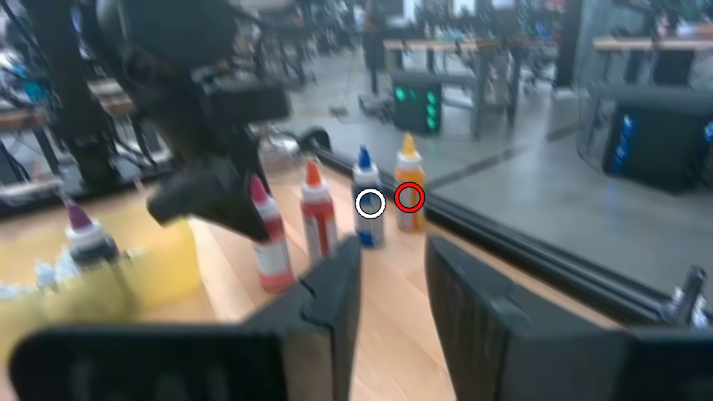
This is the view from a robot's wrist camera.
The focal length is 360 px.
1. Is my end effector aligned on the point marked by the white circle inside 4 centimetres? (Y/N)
N
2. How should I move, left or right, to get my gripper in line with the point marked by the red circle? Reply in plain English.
Should be right.
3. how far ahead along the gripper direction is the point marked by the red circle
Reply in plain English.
That'd be 31.9 centimetres.
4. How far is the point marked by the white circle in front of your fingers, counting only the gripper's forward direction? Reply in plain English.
Roughly 28.2 centimetres ahead of the tips.
